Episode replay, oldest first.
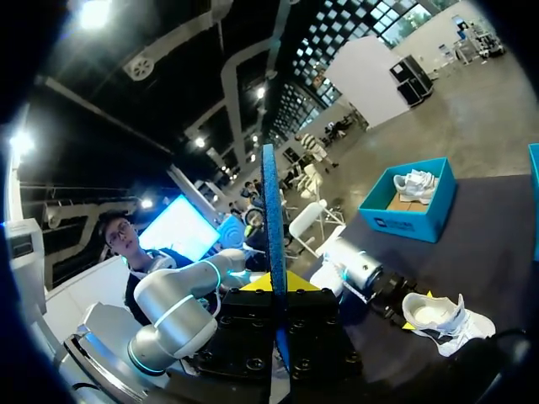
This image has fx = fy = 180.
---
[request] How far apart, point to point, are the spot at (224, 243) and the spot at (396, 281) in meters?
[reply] 3.17 m
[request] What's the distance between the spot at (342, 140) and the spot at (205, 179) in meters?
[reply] 5.77 m
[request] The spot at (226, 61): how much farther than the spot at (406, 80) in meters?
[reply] 0.72 m
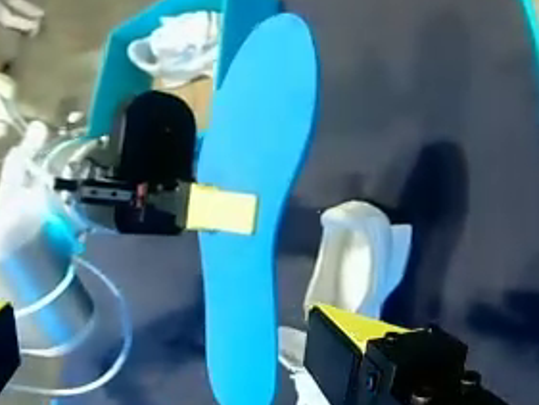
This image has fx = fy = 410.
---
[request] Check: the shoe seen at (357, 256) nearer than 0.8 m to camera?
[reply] yes
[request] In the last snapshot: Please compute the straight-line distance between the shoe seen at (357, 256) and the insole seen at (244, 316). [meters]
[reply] 0.25 m
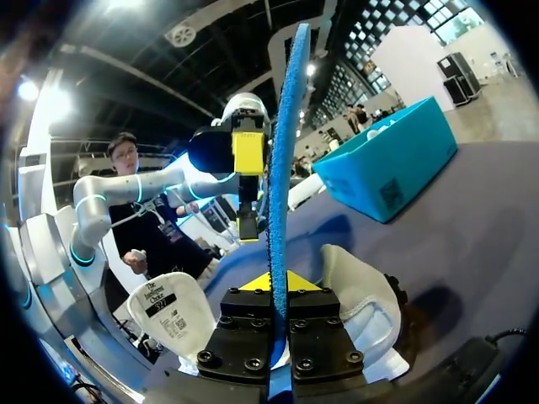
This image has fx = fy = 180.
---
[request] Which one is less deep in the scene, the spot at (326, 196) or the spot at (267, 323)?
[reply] the spot at (267, 323)
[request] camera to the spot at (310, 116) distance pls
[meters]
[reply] 6.80 m
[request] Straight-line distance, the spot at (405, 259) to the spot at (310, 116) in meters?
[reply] 7.78 m
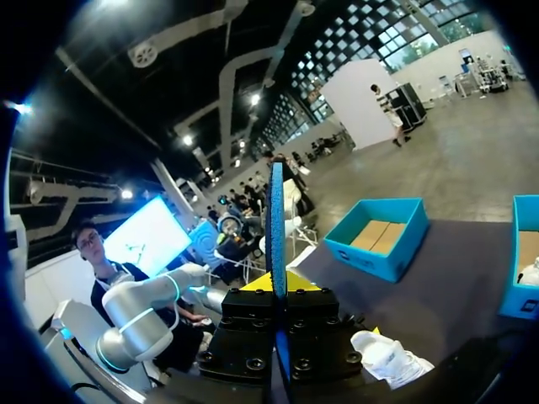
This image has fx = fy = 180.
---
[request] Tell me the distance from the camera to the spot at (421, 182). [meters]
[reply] 1.92 m
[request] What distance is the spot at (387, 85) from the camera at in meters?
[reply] 3.64 m
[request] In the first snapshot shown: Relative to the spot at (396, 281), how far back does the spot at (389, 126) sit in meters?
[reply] 3.81 m
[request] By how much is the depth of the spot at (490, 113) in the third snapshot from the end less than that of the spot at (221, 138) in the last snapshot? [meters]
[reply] 6.14 m
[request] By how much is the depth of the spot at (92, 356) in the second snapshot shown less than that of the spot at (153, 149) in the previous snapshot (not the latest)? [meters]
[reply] 4.30 m
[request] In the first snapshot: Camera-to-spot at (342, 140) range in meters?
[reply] 6.44 m
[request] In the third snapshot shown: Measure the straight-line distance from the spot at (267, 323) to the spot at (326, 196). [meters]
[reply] 0.67 m
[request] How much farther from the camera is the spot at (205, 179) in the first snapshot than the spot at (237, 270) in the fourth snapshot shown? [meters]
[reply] 3.63 m
